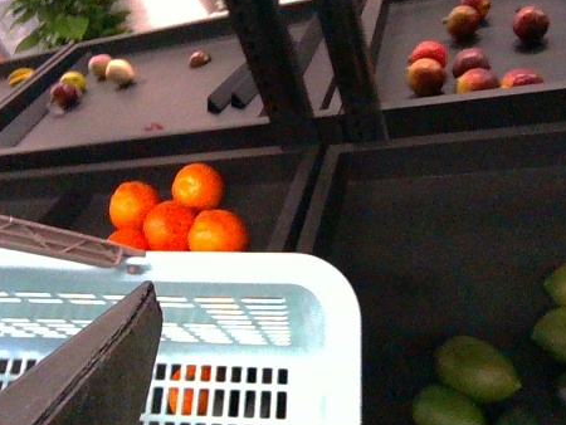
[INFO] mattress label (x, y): no mattress label visible
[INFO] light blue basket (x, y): (287, 275)
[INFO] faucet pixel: faucet not visible
